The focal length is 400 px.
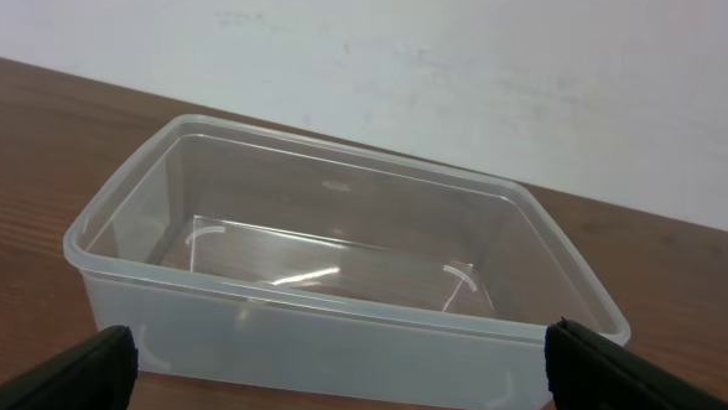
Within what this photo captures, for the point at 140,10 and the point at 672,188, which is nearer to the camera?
the point at 140,10

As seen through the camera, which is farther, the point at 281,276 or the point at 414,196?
the point at 414,196

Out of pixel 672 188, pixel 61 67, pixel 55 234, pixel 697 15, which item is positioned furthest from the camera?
pixel 672 188

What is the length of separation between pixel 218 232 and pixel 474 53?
1.325ft

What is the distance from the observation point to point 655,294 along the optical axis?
0.47m

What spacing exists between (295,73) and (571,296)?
444 millimetres

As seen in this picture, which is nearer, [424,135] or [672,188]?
[424,135]

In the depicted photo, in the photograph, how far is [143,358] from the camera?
0.775ft

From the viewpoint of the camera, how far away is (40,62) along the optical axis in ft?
1.83

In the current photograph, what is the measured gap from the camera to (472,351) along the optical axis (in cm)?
23.5

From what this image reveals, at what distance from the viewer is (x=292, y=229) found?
1.289 ft

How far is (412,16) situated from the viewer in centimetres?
51.8

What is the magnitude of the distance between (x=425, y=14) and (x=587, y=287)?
39.5 cm

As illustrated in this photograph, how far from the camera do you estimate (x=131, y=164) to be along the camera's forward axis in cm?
25.8

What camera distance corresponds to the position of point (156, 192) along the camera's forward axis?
0.29m

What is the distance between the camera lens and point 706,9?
513mm

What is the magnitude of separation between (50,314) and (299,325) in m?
0.18

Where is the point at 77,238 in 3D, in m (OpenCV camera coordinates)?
(-0.141, 0.016, 0.193)

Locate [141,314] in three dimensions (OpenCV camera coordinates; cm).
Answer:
(-11.7, 5.7, 20.9)

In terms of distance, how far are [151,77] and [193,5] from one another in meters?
0.13

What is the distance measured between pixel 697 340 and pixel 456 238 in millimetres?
270

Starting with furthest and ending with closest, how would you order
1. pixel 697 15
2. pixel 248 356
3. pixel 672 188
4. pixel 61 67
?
pixel 672 188, pixel 61 67, pixel 697 15, pixel 248 356

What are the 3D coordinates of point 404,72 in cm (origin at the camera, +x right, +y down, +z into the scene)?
(5.6, -18.4, 55.6)
